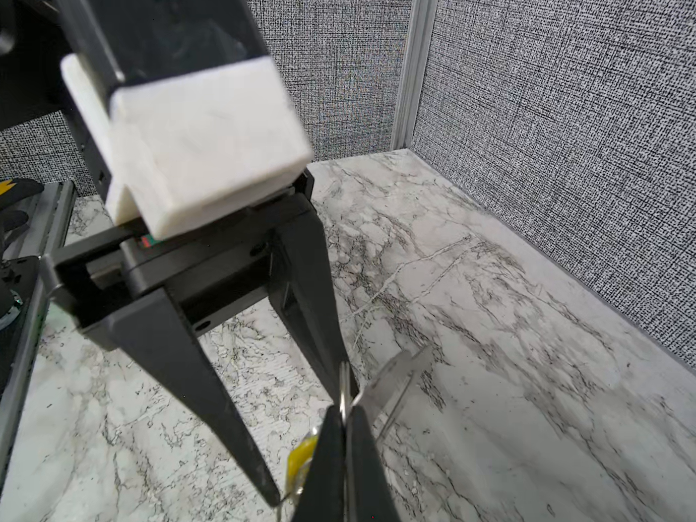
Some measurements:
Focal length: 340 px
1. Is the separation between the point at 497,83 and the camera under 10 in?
no
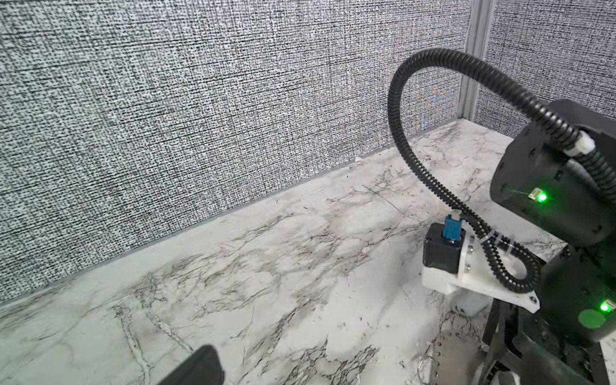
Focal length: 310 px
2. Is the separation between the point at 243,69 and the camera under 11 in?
no
